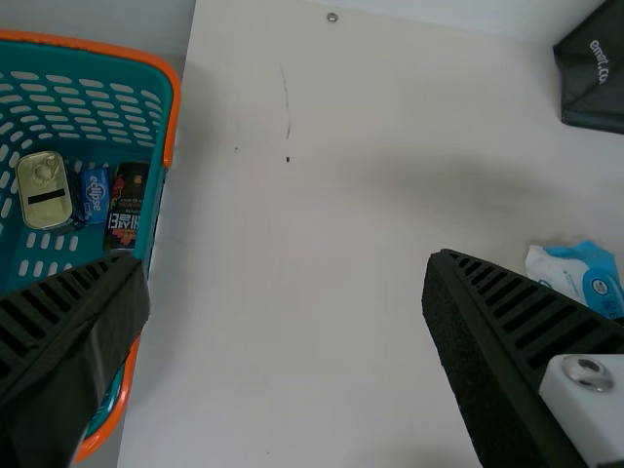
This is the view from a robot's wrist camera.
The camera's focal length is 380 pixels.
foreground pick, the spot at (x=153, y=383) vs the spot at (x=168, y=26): The spot at (x=153, y=383)
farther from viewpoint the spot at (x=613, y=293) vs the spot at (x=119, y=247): The spot at (x=119, y=247)
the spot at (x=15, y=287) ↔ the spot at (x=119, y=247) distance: 6 inches
